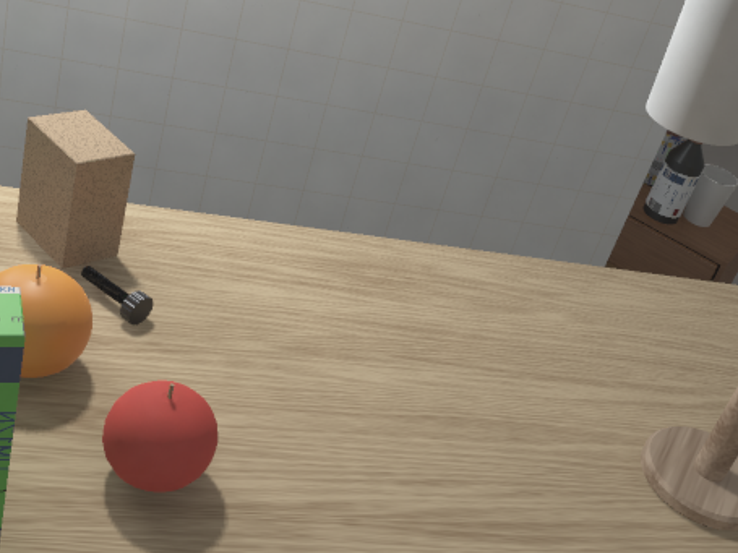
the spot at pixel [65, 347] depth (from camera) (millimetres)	737
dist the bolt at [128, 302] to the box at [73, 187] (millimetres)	92
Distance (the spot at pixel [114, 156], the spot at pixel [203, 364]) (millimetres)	166
